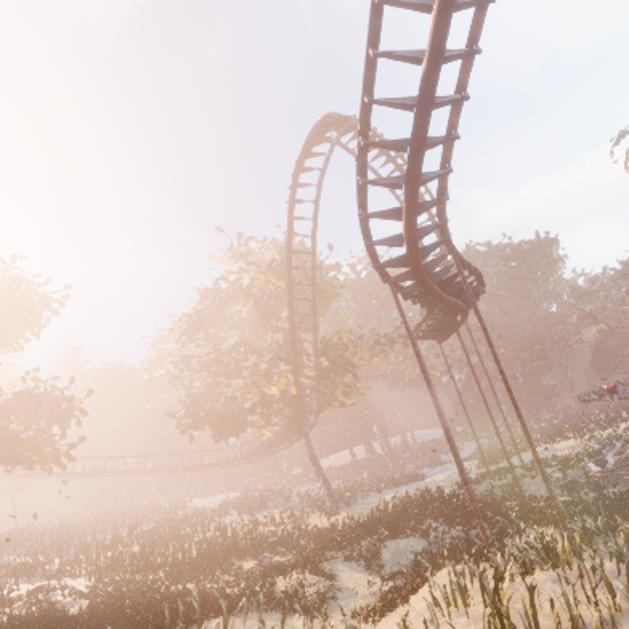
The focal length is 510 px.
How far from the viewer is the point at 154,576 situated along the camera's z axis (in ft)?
71.7

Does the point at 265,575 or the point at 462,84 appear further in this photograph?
the point at 265,575

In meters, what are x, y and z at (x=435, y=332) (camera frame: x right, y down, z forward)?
(5.48, 0.97, 23.32)

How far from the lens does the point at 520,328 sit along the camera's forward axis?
77589 millimetres

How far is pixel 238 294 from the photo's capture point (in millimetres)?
35066

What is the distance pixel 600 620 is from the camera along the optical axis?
29.7 ft

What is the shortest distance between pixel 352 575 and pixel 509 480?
13.6 m

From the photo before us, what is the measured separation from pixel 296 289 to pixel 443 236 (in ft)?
72.0

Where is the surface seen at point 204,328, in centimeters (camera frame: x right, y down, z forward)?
(-762, 115, 3557)

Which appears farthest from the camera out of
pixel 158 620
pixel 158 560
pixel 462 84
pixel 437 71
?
pixel 158 560

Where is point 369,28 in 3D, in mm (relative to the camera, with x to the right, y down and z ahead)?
(1091, -5584, 10787)

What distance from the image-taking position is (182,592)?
19140 millimetres

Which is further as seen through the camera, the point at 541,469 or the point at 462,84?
the point at 541,469

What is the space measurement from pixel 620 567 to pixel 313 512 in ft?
86.0

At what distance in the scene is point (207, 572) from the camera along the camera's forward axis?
23324 millimetres

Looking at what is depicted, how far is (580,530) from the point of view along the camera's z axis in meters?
15.4

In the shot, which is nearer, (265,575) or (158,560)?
(265,575)

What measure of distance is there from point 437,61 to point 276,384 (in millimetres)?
24739

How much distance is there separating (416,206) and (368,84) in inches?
114

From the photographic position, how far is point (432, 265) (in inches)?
601

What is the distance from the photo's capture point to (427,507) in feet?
78.1

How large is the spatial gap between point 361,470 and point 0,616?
155 ft

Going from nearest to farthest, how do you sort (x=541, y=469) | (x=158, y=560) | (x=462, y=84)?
(x=462, y=84)
(x=541, y=469)
(x=158, y=560)
